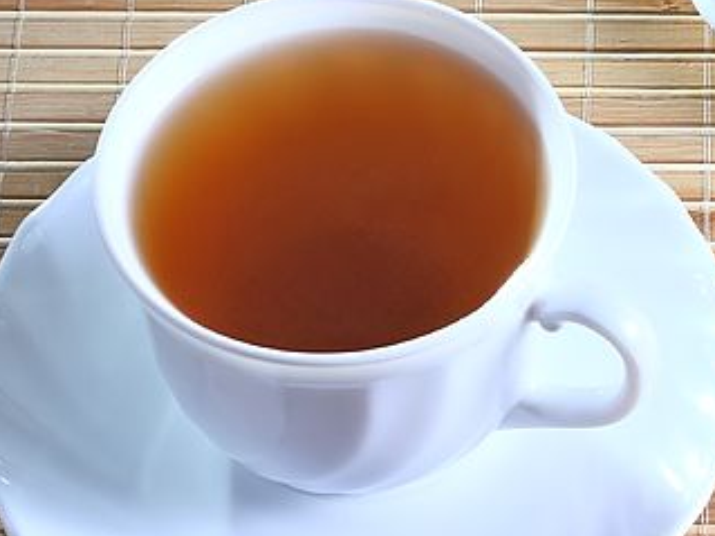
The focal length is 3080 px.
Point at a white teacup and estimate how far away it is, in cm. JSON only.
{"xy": [386, 380], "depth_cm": 53.9}
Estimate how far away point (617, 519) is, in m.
0.58
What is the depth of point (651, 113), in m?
0.68
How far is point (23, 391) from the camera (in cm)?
58.5
